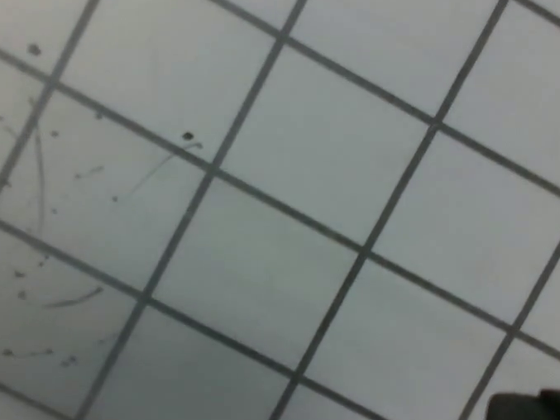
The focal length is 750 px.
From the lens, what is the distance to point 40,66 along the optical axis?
0.200m

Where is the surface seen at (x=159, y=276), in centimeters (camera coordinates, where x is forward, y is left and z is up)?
(20.4, 3.3, -1.8)

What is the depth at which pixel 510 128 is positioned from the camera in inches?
8.32

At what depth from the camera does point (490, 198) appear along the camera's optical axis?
0.694 ft

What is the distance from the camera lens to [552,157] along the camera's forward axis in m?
0.213

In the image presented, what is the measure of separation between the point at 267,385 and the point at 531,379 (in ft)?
0.248

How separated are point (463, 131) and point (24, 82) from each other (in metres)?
0.119

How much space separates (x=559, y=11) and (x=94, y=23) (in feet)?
0.413

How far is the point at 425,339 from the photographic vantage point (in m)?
0.211

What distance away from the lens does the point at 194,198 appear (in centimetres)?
20.4

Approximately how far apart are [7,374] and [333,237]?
0.097 meters

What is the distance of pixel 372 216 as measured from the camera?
0.209m

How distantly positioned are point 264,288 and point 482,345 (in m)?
0.064

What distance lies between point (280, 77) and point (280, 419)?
0.095 metres

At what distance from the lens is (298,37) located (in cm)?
20.6

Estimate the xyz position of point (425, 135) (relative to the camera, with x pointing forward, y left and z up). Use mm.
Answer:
(209, -40, 21)

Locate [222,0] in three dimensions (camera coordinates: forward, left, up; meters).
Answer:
(0.204, 0.015, 0.056)

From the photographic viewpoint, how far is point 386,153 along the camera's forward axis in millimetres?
209
